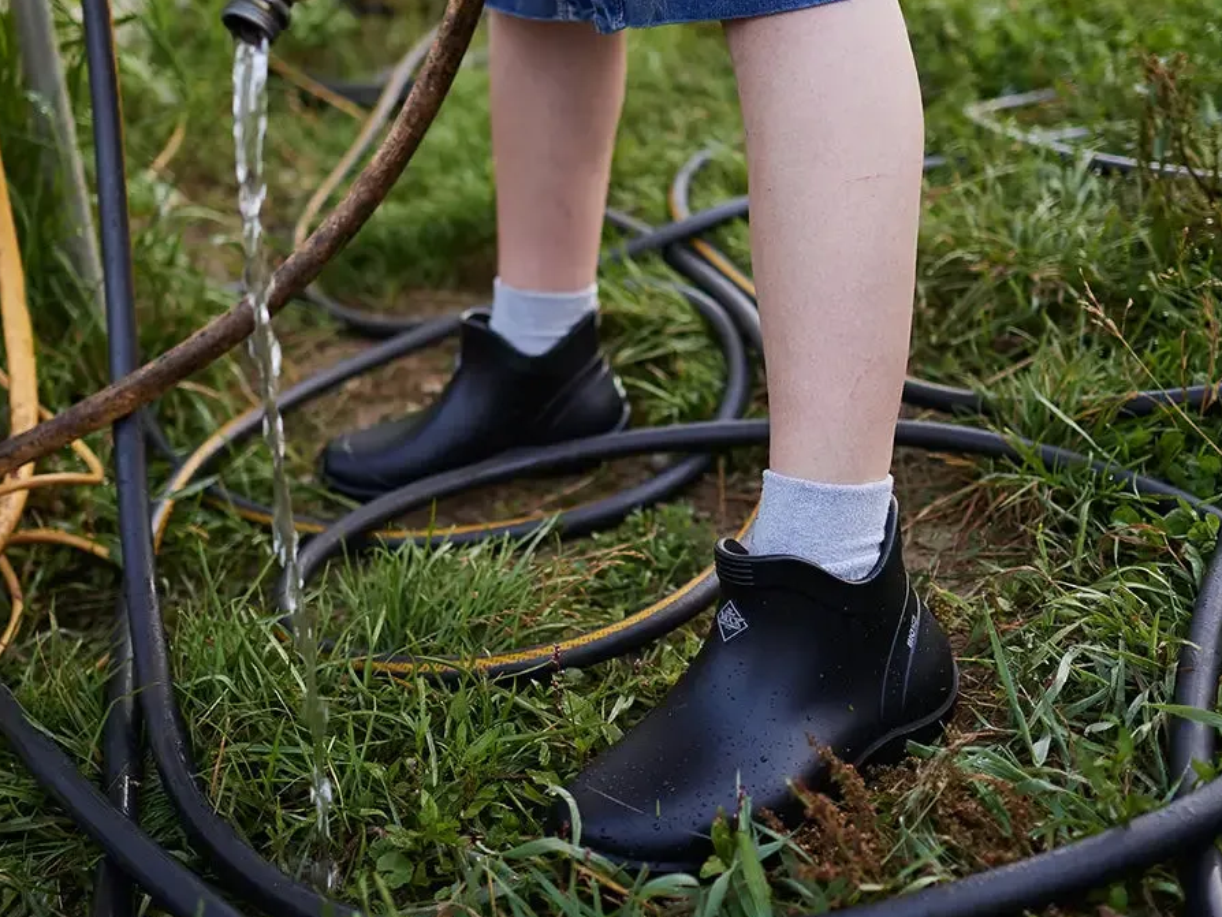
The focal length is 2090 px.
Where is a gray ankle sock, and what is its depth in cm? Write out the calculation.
Pixel: (822, 524)
Edges: (757, 515), (885, 530)
Apparent size = √((885 − 757)² + (530 − 515)²) = 129 px
Physical size ≈ 7.2 cm
Distance = focal length × physical size ÷ apparent size = 2090 × 7.2 ÷ 129 = 116.7 cm
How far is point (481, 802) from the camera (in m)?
1.163
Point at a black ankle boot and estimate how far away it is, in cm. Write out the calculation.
Pixel: (768, 704)
Edges: (582, 839), (916, 597)
Apparent size = √((916 − 582)² + (839 − 597)²) = 412 px
Physical size ≈ 22.7 cm
Distance = focal length × physical size ÷ apparent size = 2090 × 22.7 ÷ 412 = 115.2 cm
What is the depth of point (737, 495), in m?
1.505
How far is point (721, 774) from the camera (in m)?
1.130
